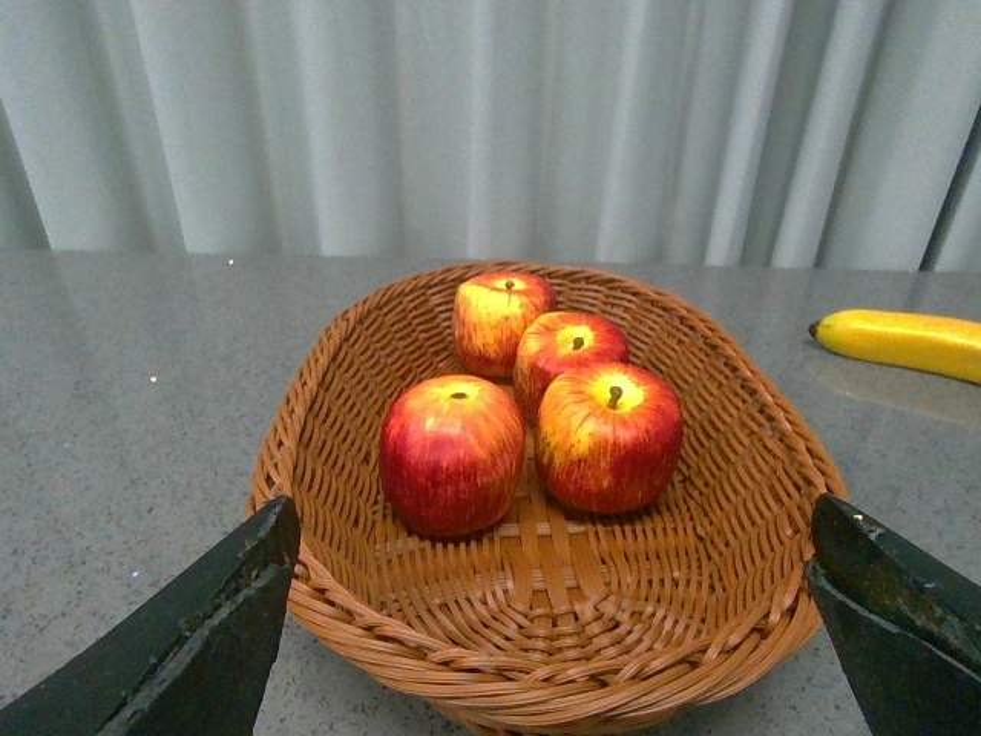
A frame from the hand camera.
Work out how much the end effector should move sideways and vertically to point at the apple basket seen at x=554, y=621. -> right 17 millimetres and down 140 millimetres
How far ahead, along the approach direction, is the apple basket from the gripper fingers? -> around 87 millimetres
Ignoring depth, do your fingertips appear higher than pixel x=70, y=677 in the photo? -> yes
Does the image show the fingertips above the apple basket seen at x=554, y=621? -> yes
